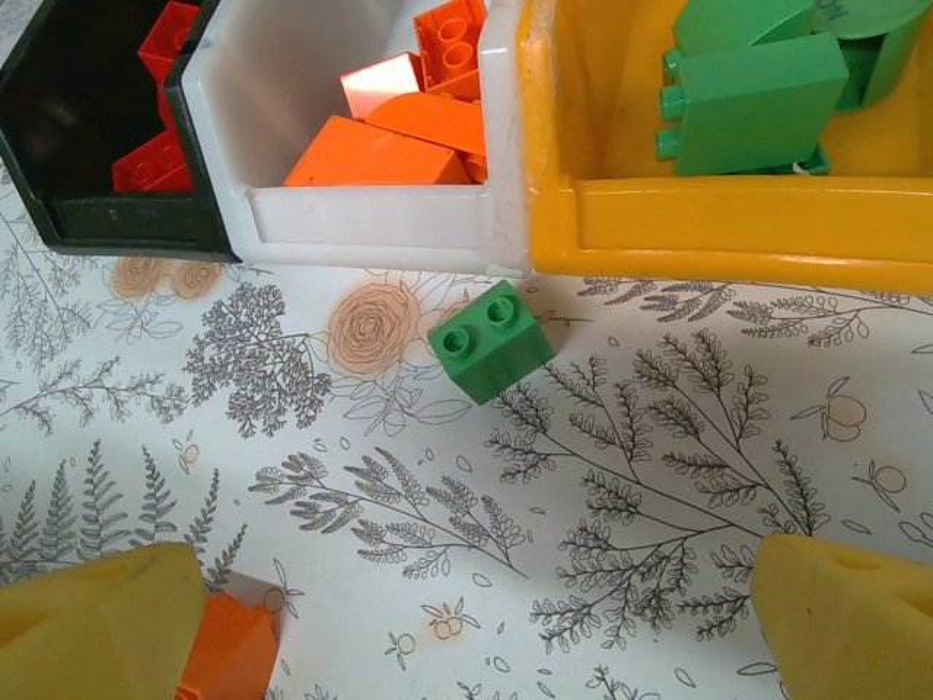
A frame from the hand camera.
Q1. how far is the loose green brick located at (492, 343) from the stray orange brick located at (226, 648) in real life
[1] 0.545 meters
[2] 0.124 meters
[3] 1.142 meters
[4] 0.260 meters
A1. [2]

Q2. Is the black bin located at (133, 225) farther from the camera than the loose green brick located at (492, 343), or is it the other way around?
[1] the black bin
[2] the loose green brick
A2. [1]

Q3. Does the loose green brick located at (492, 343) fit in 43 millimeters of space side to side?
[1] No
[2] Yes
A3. [2]

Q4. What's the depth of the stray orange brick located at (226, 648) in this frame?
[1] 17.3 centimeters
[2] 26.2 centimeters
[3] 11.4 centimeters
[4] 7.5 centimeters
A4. [1]

